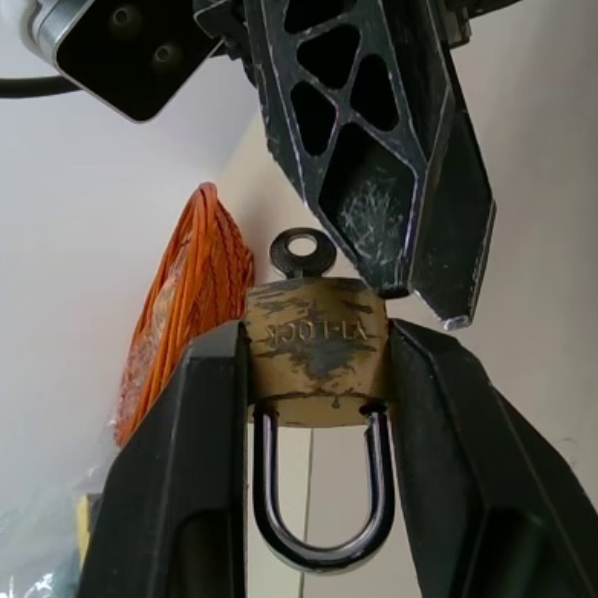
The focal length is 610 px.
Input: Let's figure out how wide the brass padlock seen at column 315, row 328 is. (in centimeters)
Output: 2.3
